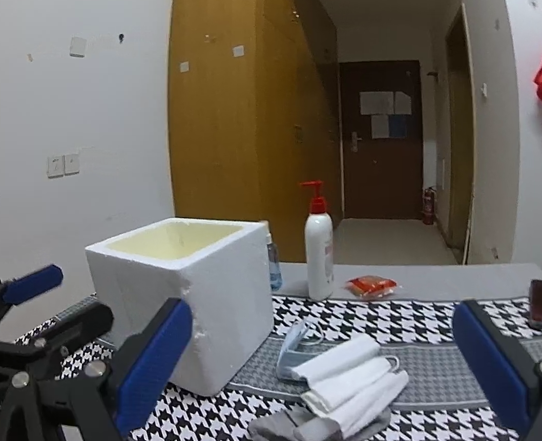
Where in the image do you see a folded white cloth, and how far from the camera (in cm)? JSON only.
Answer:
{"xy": [353, 381], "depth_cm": 28.0}

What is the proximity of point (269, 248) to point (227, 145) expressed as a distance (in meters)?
1.201

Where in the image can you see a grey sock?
(290, 428)

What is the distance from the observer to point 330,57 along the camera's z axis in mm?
3233

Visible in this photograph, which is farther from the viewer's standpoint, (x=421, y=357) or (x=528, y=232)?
(x=528, y=232)

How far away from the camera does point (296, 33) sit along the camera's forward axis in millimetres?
2080

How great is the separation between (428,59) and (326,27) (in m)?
1.397

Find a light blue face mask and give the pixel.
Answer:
(290, 346)

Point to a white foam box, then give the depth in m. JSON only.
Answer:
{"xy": [220, 306], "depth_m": 0.326}

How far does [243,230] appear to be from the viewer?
388 millimetres

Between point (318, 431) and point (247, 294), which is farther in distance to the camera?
point (247, 294)

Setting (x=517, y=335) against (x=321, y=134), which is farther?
(x=321, y=134)

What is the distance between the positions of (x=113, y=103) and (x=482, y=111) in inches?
82.91

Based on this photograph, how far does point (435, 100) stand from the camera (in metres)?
3.222

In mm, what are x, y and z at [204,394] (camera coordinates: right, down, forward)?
(-82, 193, 310)

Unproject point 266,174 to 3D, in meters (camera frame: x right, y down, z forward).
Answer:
(-0.029, -0.253, 1.715)

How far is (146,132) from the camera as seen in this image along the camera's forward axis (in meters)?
1.608

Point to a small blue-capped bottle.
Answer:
[273,262]

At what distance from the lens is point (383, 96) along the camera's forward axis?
11.630 ft

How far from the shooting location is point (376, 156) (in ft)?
12.360

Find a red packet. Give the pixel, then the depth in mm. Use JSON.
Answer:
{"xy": [370, 285], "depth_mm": 509}

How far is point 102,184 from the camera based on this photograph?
53.14 inches

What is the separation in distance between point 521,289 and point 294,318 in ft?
1.375
